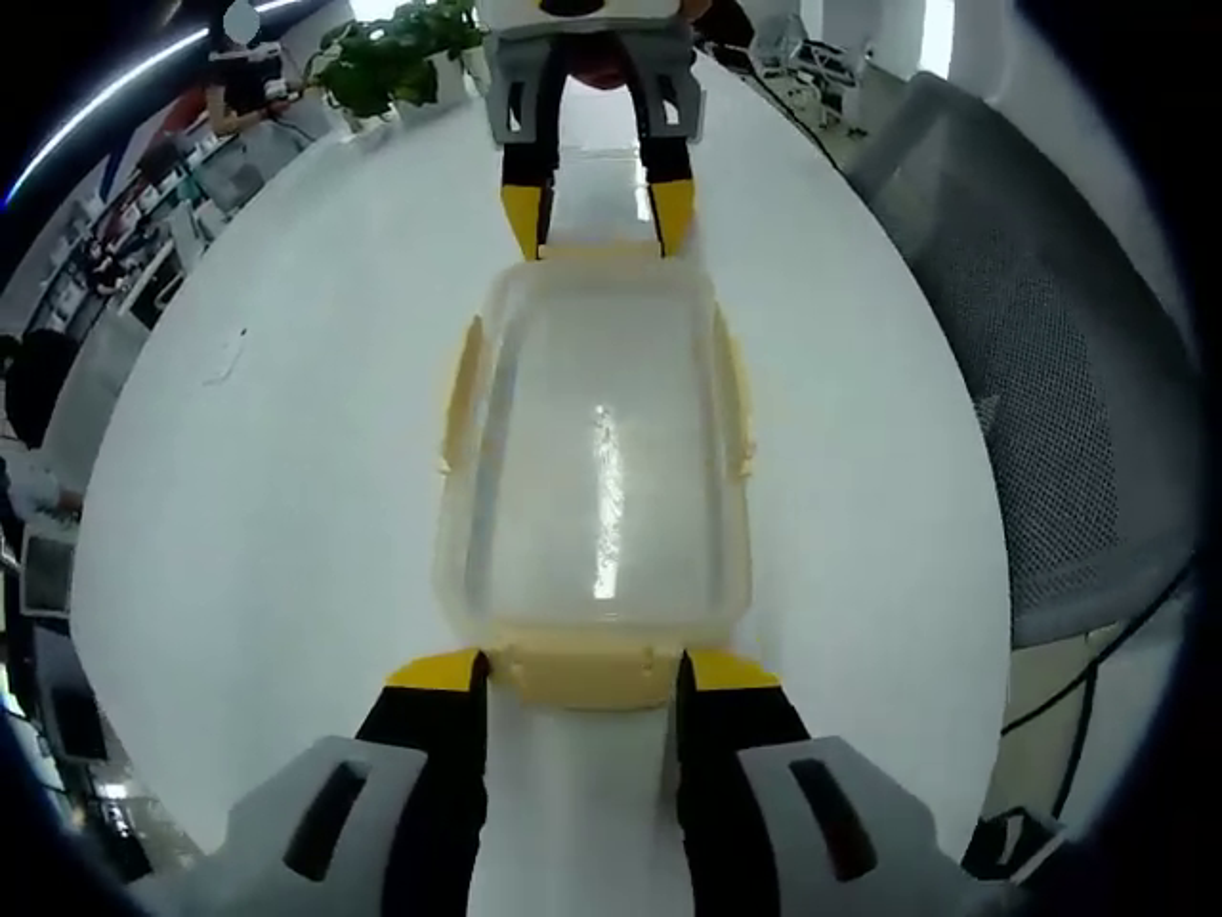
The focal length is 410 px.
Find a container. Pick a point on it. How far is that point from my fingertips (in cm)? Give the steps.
Where the fingertips would meet: pixel (594, 619), depth ~ 12.4 cm
Container: pixel (592, 535), depth ~ 15.2 cm
Forward = object depth - fingertip depth = 15.2 - 12.4 = 2.8 cm
Right of the fingertips ~ -0.1 cm
Down from the fingertips ~ -2.3 cm
Distance = sqrt(forward**2 + right**2 + down**2) = sqrt(2.8**2 + (-0.1)**2 + (-2.3)**2) = 3.6 cm
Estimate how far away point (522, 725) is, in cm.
13.6
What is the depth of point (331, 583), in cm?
16.8
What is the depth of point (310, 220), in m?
0.367
